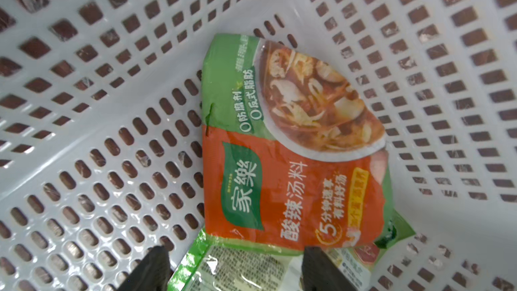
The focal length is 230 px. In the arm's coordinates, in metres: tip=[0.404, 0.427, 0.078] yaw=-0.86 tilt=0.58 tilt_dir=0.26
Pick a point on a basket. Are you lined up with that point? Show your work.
Basket: at (69, 24)
Where the gripper would land: (218, 226)
Offset right in the picture ~ -0.061 m
Offset up in the picture ~ 0.083 m
Picture right, in the arm's axes = (cos(yaw), sin(yaw)) = (cos(-0.86), sin(-0.86)) = (0.652, -0.758)
Picture up, in the arm's axes = (-sin(yaw), cos(yaw)) = (0.758, 0.652)
Move = offset right * picture right + offset up * picture up = -0.061 * (0.652, -0.758) + 0.083 * (0.758, 0.652) = (0.023, 0.100) m
New position = tip + move = (0.404, 0.427) + (0.023, 0.100) = (0.427, 0.527) m
Length of the move = sqrt(0.023**2 + 0.100**2) = 0.103 m
Lined up (within 0.02 m)? 0.103 >= 0.02, so no
